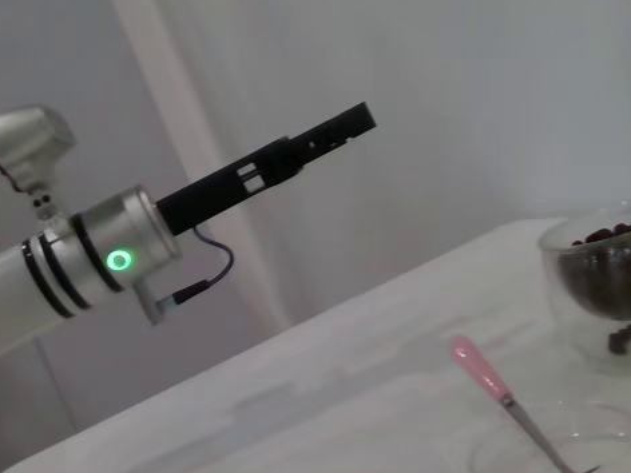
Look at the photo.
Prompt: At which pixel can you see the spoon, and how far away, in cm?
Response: column 515, row 416, 39.7 centimeters

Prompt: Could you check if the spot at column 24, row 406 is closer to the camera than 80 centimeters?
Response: Nope

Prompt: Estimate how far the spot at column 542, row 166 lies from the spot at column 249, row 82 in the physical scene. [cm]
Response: 68.9

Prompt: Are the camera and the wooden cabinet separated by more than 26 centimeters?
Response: Not in frame

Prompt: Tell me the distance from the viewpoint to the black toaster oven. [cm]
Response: Not in this picture

